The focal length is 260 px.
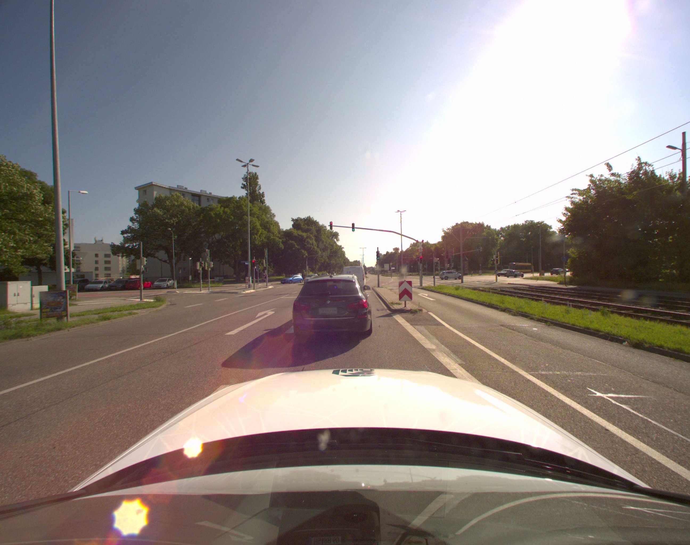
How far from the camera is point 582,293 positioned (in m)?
17.5

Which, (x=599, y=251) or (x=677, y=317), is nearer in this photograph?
(x=677, y=317)

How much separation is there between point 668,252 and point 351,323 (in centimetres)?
2757

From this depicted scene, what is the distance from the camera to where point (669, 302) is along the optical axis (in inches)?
480

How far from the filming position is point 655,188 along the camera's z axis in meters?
19.1

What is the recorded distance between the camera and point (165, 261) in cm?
5116

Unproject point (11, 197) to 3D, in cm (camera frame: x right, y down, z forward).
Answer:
(-2477, -534, 1888)

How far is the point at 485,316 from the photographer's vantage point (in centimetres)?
861

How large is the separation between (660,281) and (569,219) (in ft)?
28.1

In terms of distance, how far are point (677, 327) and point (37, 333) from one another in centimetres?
1704

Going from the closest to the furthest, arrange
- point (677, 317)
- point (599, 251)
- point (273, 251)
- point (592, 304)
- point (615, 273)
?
1. point (677, 317)
2. point (592, 304)
3. point (615, 273)
4. point (599, 251)
5. point (273, 251)

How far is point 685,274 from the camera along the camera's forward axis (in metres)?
18.5

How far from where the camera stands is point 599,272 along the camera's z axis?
25266 mm

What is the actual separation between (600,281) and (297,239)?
4943 centimetres

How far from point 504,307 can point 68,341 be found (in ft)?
45.4

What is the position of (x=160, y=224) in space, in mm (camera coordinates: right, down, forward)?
(-38218, -9192, 52082)

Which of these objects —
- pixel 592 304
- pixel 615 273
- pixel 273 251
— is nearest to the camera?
pixel 592 304

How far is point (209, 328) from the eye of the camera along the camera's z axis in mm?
7573

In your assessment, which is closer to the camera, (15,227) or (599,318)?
(599,318)

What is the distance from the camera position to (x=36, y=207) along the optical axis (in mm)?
19938

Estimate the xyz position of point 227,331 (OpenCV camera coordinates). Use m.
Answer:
(-3.40, 1.64, 7.15)

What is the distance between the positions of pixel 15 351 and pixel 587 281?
3606 centimetres

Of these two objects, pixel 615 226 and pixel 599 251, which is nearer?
pixel 615 226
